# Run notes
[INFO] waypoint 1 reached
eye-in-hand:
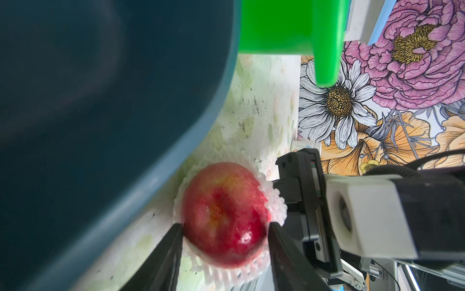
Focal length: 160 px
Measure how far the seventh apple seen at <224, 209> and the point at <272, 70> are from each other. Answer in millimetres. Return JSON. {"result_mm": 279}
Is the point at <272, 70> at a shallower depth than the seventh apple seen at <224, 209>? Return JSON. {"result": false}
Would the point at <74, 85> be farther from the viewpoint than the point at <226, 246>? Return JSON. {"result": false}
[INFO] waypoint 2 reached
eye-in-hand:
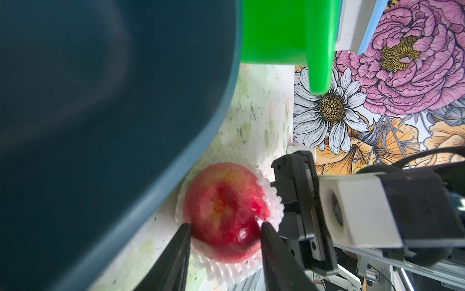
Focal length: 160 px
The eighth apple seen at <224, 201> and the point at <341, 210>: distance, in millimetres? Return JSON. {"result_mm": 63}
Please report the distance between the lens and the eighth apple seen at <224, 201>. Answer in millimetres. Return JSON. {"result_mm": 101}
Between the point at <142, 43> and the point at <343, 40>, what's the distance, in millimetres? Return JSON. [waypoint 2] {"result_mm": 495}
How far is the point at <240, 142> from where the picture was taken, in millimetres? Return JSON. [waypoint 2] {"result_mm": 220}
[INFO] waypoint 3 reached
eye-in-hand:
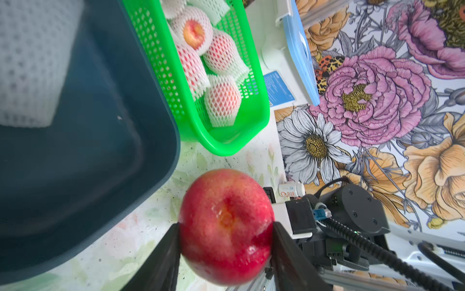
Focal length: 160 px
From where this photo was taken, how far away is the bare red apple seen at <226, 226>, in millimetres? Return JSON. {"result_mm": 84}
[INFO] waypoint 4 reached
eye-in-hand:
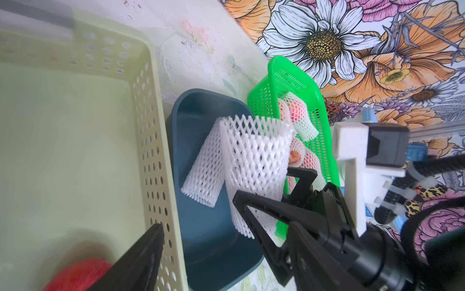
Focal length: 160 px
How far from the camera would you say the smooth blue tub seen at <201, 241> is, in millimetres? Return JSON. {"result_mm": 254}
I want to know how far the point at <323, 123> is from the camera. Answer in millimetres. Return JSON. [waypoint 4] {"result_mm": 458}
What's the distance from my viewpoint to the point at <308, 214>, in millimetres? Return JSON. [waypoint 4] {"result_mm": 134}
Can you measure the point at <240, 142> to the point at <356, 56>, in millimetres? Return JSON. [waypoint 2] {"result_mm": 613}
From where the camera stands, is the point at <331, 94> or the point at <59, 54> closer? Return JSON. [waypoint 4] {"result": "point at <59, 54>"}
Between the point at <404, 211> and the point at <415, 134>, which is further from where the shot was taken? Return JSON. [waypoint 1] {"result": "point at <415, 134>"}
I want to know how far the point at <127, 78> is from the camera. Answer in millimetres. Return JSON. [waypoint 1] {"result_mm": 72}
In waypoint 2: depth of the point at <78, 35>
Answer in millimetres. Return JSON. {"result_mm": 68}
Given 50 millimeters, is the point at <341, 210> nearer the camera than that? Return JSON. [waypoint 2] {"result": false}
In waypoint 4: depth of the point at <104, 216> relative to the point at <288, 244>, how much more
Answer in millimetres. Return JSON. {"result_mm": 88}
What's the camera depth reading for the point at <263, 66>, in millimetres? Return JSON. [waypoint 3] {"result_mm": 405}
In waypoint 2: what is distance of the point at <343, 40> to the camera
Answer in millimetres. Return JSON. {"result_mm": 401}
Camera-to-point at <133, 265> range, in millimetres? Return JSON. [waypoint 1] {"result_mm": 99}
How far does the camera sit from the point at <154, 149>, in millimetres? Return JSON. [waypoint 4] {"result_mm": 177}
